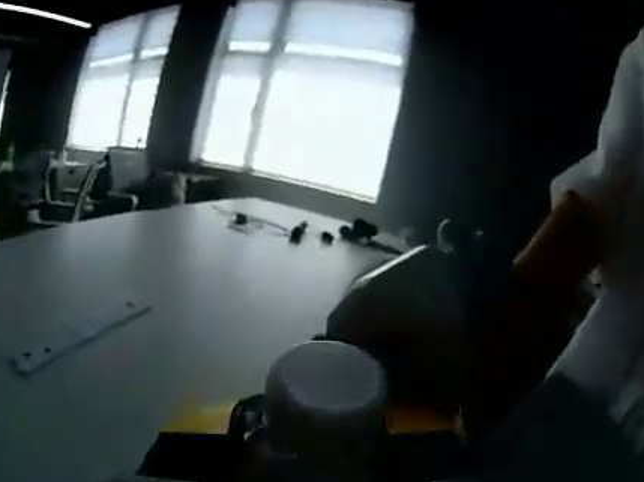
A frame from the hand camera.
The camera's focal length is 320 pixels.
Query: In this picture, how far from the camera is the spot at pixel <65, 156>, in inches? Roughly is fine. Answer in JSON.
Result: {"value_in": 99}
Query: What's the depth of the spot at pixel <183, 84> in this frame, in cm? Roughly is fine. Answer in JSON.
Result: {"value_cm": 273}
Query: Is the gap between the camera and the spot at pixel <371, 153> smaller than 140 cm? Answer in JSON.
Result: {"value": false}
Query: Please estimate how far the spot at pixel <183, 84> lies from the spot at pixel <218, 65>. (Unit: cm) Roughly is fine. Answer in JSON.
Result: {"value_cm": 42}
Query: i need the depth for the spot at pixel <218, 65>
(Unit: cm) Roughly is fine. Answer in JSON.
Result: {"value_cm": 263}
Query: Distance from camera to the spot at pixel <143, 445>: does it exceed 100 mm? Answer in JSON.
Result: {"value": true}
